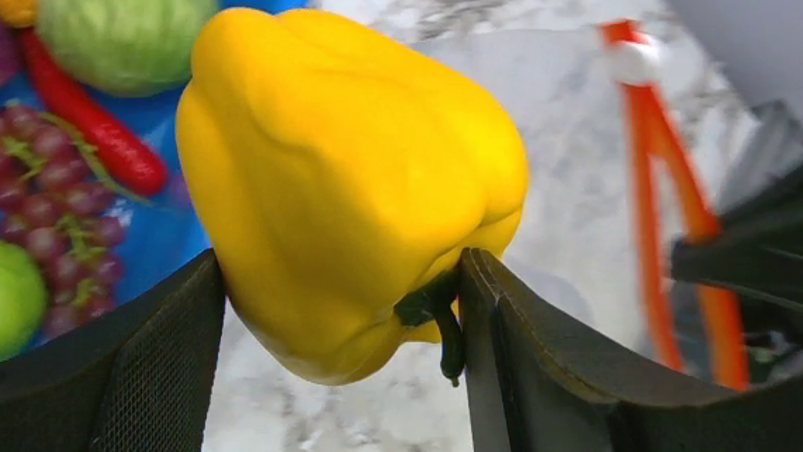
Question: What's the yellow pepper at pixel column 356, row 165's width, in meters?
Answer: 0.061

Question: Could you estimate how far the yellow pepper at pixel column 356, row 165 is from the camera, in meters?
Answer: 0.106

